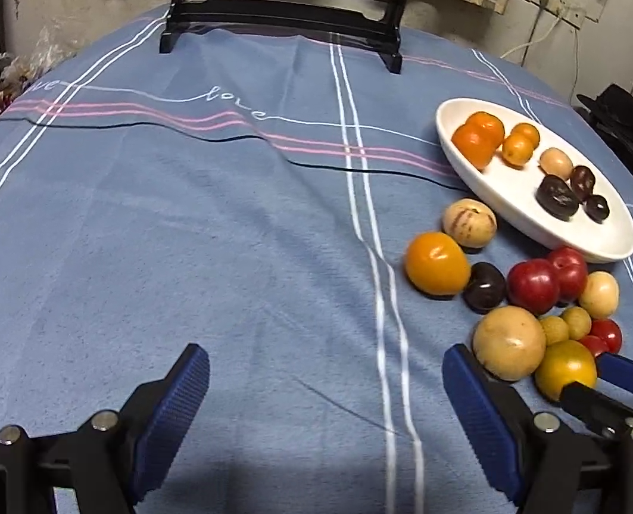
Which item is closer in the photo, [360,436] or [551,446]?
[551,446]

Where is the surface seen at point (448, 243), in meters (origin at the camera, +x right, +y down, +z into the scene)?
(0.078, -0.008, 0.208)

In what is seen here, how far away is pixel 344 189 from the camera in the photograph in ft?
0.91

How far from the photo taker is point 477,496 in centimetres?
13.9

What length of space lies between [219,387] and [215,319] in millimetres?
38

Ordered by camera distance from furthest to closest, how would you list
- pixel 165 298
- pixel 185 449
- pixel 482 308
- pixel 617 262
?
pixel 617 262
pixel 482 308
pixel 165 298
pixel 185 449

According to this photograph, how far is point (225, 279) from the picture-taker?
20.1 centimetres

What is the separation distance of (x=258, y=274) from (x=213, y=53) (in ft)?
1.18

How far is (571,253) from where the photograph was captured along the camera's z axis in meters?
0.23

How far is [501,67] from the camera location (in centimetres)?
59.7

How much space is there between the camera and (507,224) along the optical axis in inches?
11.26

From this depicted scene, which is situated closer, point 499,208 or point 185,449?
point 185,449

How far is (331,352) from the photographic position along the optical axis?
7.24 inches

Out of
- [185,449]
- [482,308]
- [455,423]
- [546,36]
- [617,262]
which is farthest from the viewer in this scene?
[546,36]

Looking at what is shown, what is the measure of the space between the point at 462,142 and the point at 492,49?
109.1 centimetres

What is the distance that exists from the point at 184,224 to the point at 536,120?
51.8cm

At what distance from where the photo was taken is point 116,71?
0.34m

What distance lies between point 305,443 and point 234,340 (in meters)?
0.06

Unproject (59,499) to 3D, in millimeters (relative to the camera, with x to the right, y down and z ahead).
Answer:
(-115, 108, 105)

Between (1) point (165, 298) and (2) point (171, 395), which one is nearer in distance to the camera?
(2) point (171, 395)

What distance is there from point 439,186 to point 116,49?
442 millimetres

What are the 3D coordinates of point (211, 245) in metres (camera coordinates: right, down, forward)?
(-0.064, -0.007, 0.215)

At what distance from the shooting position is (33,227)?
0.19 metres
